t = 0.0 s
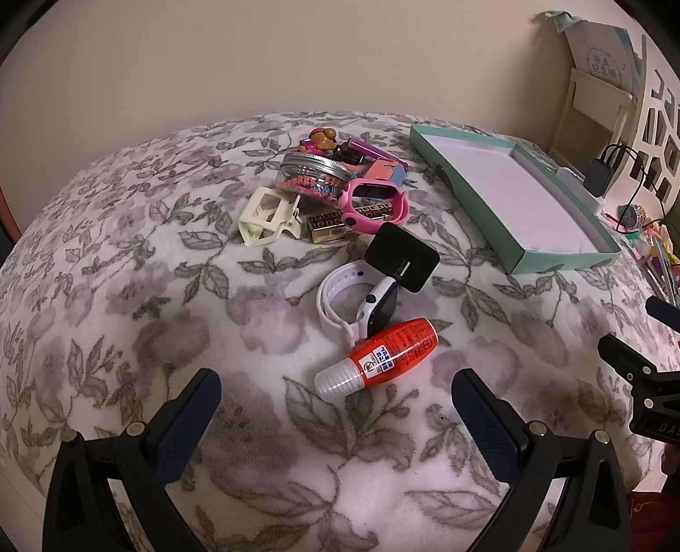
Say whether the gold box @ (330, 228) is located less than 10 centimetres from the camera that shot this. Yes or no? No
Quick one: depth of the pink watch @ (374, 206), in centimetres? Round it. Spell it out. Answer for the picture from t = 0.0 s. Twenty-four centimetres
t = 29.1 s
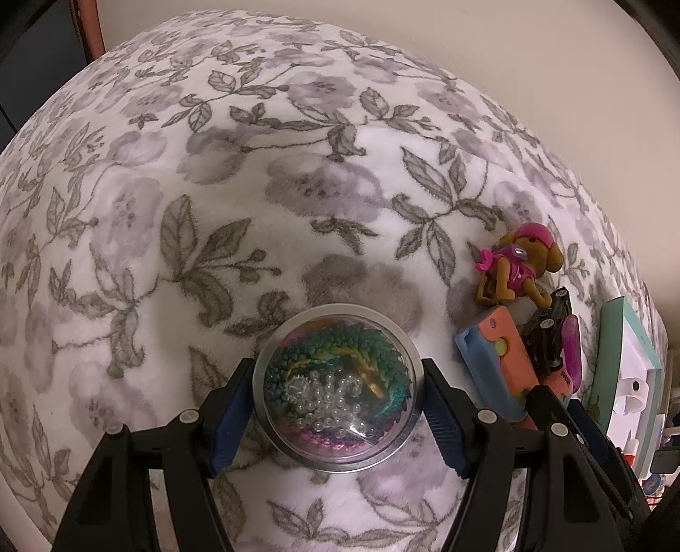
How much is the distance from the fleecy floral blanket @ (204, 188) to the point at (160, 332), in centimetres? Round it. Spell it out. Nine centimetres
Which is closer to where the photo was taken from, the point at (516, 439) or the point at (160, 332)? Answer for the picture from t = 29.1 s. The point at (516, 439)
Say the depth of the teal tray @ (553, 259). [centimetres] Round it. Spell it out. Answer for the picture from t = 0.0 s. Twenty centimetres
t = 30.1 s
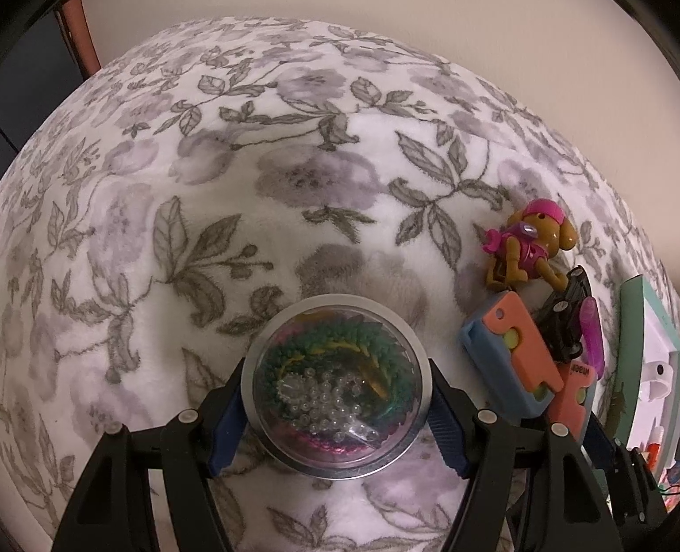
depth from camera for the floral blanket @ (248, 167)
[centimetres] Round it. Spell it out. Sixteen centimetres
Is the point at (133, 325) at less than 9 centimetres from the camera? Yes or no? No
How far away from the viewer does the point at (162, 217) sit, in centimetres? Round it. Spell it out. Fourteen centimetres
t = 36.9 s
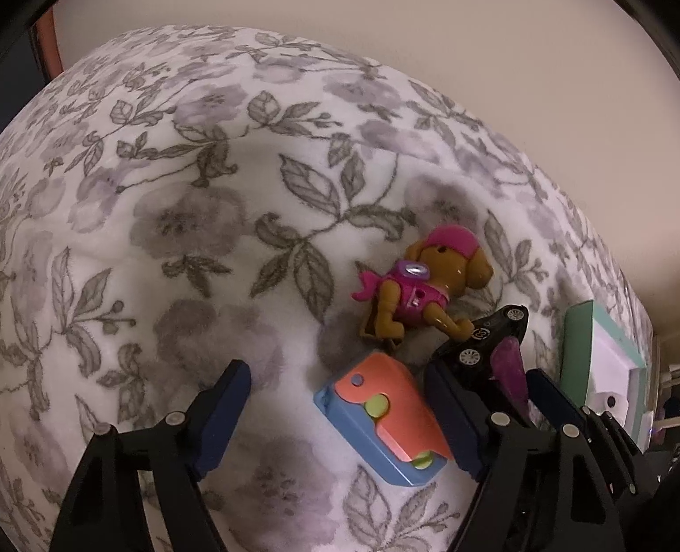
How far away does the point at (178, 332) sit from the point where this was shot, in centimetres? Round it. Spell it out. Eleven centimetres
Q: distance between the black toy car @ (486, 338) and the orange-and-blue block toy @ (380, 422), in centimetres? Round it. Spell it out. Six centimetres
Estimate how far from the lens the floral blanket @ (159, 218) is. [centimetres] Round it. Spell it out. Thirteen centimetres
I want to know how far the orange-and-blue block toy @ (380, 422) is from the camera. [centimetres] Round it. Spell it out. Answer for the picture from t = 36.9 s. Ten centimetres
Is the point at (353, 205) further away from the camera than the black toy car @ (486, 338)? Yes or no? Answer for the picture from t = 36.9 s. Yes
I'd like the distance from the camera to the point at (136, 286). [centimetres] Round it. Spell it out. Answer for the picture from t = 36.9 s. Eleven centimetres
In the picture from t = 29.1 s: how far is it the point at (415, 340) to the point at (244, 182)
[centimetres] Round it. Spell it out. Fourteen centimetres
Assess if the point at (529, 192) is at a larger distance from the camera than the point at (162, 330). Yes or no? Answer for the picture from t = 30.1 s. Yes
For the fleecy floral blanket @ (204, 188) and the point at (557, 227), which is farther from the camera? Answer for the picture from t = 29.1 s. The point at (557, 227)
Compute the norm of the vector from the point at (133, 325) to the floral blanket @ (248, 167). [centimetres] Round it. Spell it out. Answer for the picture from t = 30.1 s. Twelve centimetres
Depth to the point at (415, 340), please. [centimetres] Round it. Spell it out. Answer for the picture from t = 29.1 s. Fourteen centimetres
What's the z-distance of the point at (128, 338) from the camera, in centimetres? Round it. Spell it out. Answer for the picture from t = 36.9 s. Ten centimetres
